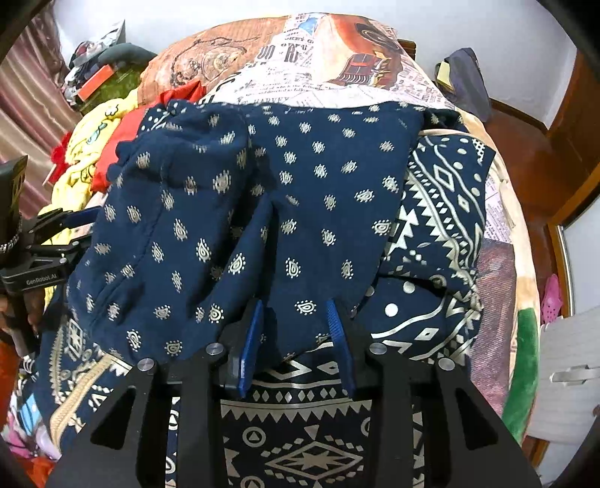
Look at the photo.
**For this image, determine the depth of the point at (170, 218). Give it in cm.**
Estimated at 11.5cm.

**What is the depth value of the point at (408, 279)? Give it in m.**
Close to 0.132m.

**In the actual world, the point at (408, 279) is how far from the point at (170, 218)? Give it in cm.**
Approximately 14.7cm.

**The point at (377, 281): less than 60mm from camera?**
No.

